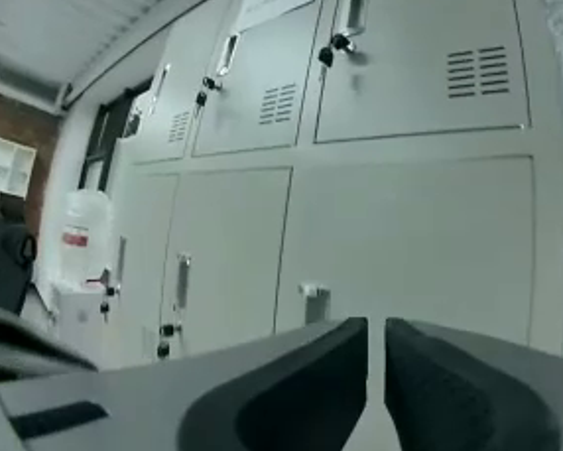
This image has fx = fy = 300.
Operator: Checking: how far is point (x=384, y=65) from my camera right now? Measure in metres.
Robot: 0.319 metres
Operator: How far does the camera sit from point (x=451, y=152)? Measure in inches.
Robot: 10.1 inches
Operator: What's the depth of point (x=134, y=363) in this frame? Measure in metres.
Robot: 0.671 metres
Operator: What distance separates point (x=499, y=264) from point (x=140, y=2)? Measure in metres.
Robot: 2.921 metres
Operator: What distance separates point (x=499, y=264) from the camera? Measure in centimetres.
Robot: 22.2 centimetres
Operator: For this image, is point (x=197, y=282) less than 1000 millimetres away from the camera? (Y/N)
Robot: Y
